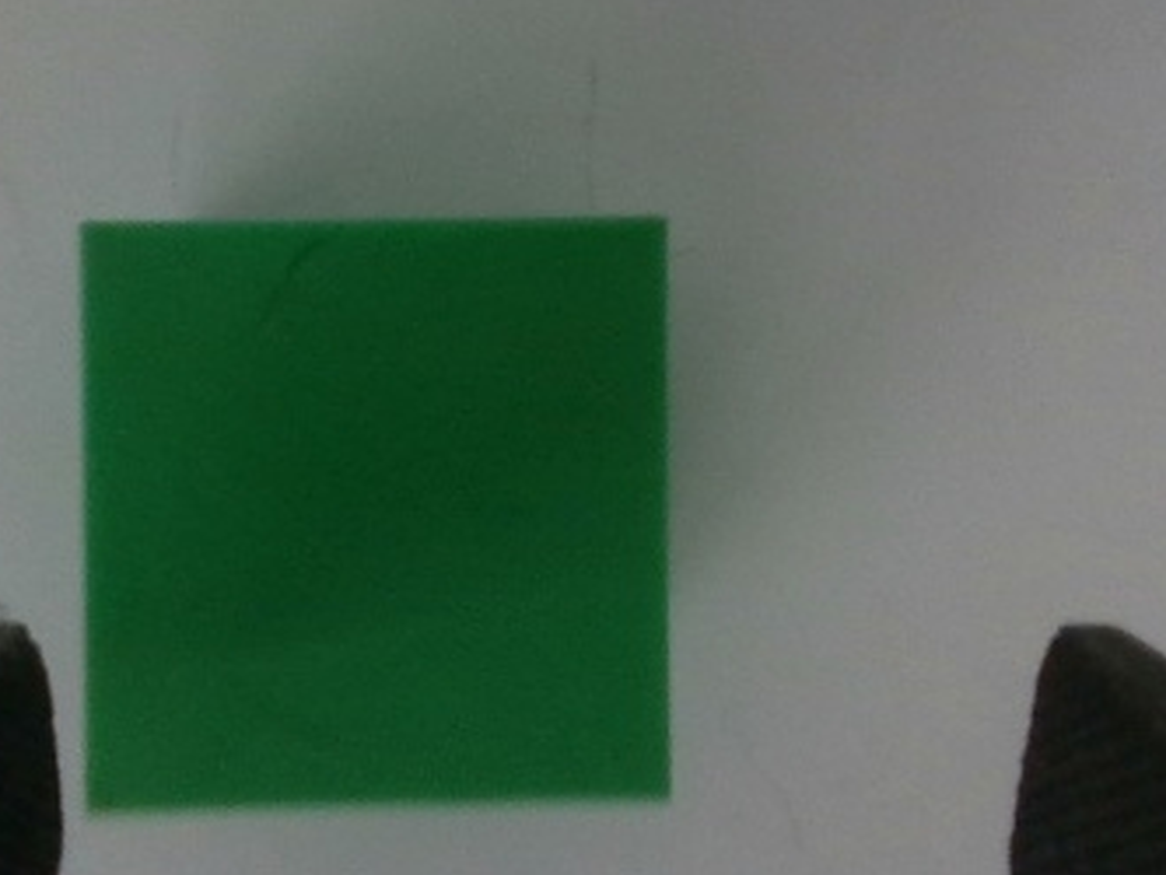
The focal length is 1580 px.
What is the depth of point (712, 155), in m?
0.183
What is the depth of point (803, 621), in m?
0.185
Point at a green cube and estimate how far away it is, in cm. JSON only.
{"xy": [376, 456], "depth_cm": 13.7}
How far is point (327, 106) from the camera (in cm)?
18.1
